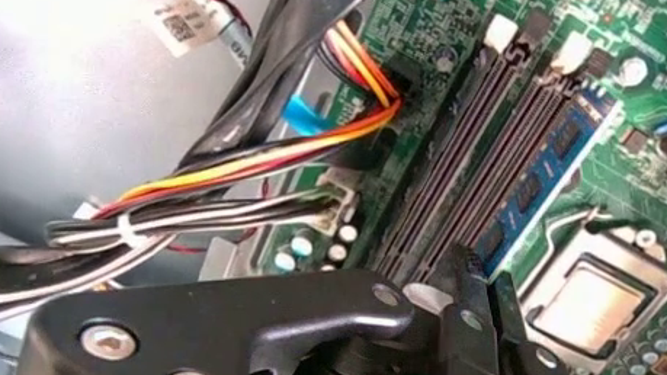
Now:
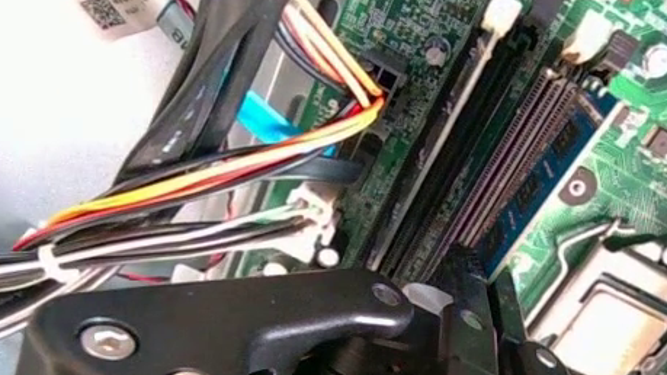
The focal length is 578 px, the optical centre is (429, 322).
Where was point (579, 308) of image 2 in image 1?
[563, 283]
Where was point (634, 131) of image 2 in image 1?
[612, 131]
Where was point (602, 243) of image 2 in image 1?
[584, 226]
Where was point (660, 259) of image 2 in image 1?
[634, 241]
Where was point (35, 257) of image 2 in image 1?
[114, 225]
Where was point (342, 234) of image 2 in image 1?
[360, 214]
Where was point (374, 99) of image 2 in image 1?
[393, 100]
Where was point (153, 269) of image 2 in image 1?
[190, 241]
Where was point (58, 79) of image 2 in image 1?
[115, 72]
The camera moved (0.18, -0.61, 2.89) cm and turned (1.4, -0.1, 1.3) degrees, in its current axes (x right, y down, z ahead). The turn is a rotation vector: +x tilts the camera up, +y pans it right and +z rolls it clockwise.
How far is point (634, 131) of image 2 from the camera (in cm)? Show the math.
In image 1: (612, 131)
Lens distortion: small
Without the rotation = (612, 131) rotated by (-1.4, 0.1, -1.3) degrees = (607, 142)
Disparity in x = 607 - 634 = -27 px
Pixels from centre = 607 - 429 = 178 px
Depth = (focal length · move right - pixels from centre · move ahead) / disparity = (578 · 0.18 - 178 · 2.89) / (-27) = (104.04 - 514.42) / (-27) = -410.38 / (-27) = 15.2 cm
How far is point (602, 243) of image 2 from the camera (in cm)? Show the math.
In image 1: (584, 226)
Lens distortion: small
Without the rotation = (584, 226) rotated by (-1.4, 0.1, -1.3) degrees = (582, 237)
Disparity in x = 582 - 602 = -20 px
Pixels from centre = 582 - 429 = 153 px
Depth = (focal length · move right - pixels from centre · move ahead) / disparity = (578 · 0.18 - 153 · 2.89) / (-20) = (104.04 - 442.17) / (-20) = -338.13 / (-20) = 16.9 cm
